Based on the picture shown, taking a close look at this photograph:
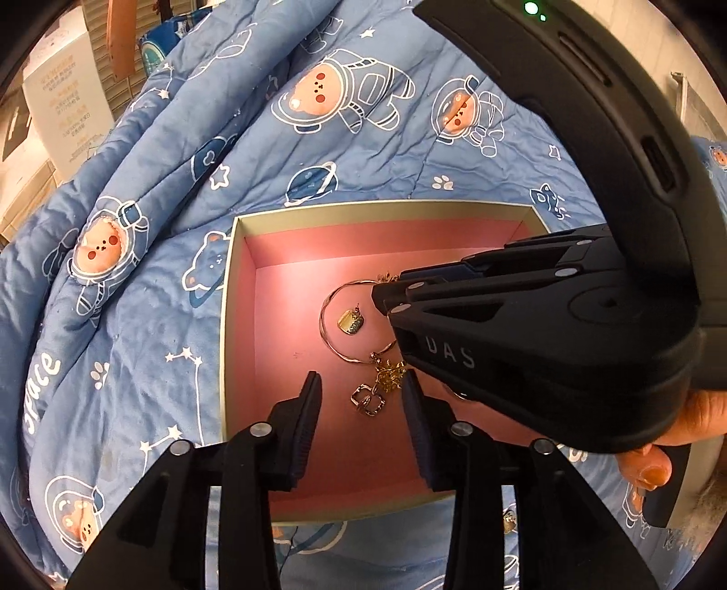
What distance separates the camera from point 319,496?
0.117 meters

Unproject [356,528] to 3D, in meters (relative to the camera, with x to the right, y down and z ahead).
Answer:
(-0.004, 0.113, 0.108)

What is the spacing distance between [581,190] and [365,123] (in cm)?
29.7

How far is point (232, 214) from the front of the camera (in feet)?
0.647

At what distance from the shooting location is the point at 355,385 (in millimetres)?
148

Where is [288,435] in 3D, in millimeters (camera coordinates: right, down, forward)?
(-22, 39, 75)

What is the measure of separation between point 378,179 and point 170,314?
7.73 inches

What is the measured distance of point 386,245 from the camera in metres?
0.184

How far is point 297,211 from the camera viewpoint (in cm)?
14.3

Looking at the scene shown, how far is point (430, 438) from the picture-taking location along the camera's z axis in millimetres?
74

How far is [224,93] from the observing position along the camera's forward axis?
14.0 cm

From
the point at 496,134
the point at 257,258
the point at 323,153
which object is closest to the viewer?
the point at 257,258

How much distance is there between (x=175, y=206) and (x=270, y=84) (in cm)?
14.4

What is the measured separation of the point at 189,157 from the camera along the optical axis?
151 millimetres

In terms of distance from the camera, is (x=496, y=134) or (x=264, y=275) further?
(x=496, y=134)

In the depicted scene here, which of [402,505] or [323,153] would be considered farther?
[323,153]

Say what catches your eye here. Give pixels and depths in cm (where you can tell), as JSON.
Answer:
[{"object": "pink-lined box", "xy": [364, 208], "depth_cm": 15.1}, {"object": "small silver ring", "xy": [367, 402]}]

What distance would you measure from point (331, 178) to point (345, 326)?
13.3 cm
